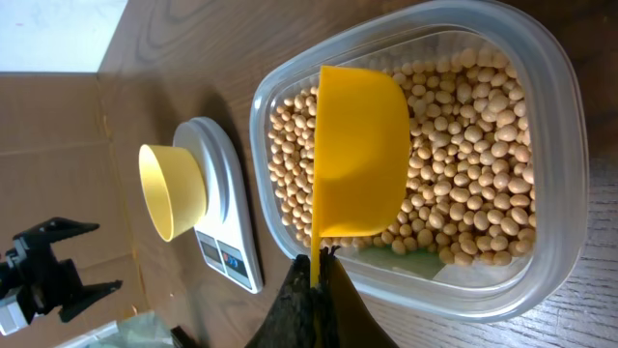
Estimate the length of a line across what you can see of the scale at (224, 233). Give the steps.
True size ≈ 21.8 cm
Opposite edges: (197, 118), (239, 284)
Size in the image = sqrt((239 - 197)^2 + (284 - 118)^2) = 171 px
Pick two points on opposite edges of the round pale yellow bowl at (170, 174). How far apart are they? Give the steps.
True size ≈ 10.1 cm
Opposite edges: (163, 146), (184, 231)
Size in the image = sqrt((184 - 163)^2 + (231 - 146)^2) = 88 px
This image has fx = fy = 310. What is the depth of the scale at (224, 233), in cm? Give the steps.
Distance = focal length * true size / size in the image = 310 * 21.8 / 171 = 39.5 cm
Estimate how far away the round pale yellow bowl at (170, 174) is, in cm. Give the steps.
Distance = focal length * true size / size in the image = 310 * 10.1 / 88 = 35.6 cm
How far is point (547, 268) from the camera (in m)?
0.091
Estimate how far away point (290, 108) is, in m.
0.187
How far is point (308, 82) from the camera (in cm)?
17.1
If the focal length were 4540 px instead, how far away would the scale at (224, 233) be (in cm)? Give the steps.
Distance = focal length * true size / size in the image = 4540 * 21.8 / 171 = 578.8 cm
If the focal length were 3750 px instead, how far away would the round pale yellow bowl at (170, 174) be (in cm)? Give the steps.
Distance = focal length * true size / size in the image = 3750 * 10.1 / 88 = 430.4 cm
